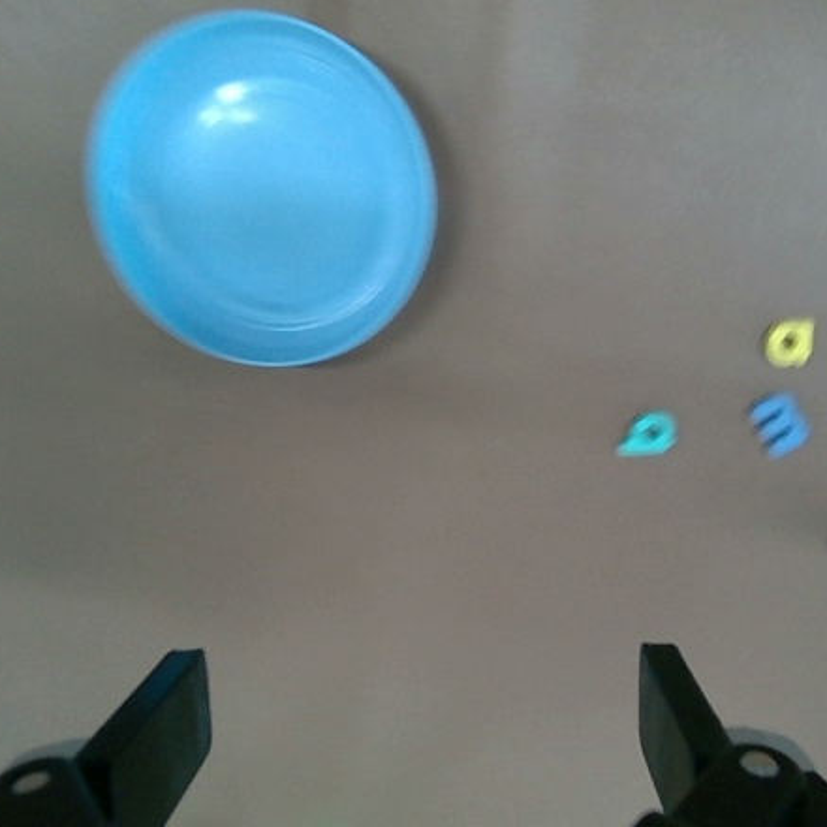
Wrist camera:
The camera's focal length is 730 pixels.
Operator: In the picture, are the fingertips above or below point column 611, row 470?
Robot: In the picture, the fingertips are below point column 611, row 470.
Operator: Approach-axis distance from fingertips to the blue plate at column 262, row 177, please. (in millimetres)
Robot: Something like 282 mm.
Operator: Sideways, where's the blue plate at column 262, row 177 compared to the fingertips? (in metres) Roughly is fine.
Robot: From here, 0.12 m left.
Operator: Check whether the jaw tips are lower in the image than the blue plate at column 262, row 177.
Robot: Yes.
